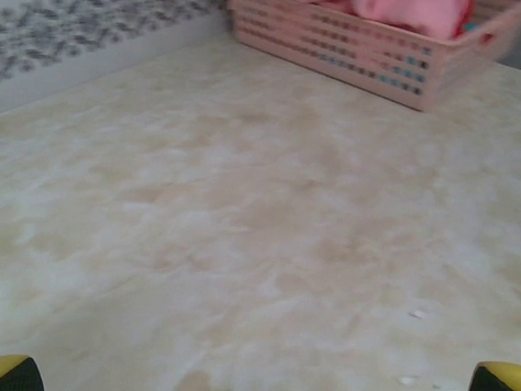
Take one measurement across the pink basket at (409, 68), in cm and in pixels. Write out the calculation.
True span ≈ 37.6 cm
Opposite edges: (237, 37), (512, 47)
Span in pixels = √((512 − 237)² + (47 − 37)²) = 275 px
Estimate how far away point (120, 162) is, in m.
0.425
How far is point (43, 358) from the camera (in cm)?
27.1
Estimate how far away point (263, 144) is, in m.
0.443
